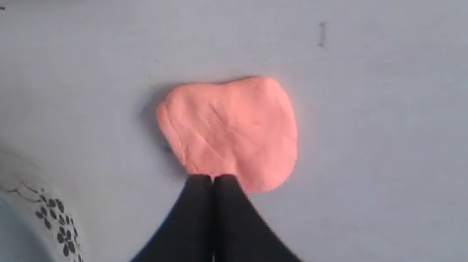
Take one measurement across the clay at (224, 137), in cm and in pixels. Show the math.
True size ≈ 6.0 cm
Edges: (168, 144), (297, 130)
Apparent size = sqrt((297 - 168)^2 + (144 - 130)^2) = 130 px
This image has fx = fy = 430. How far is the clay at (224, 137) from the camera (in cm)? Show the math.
Depth = focal length * true size / apparent size = 430 * 6.0 / 130 = 19.8 cm
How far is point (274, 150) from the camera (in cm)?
18.7
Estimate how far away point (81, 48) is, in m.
0.210
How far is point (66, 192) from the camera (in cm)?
23.6
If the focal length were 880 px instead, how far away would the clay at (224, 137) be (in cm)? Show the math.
Depth = focal length * true size / apparent size = 880 * 6.0 / 130 = 40.6 cm
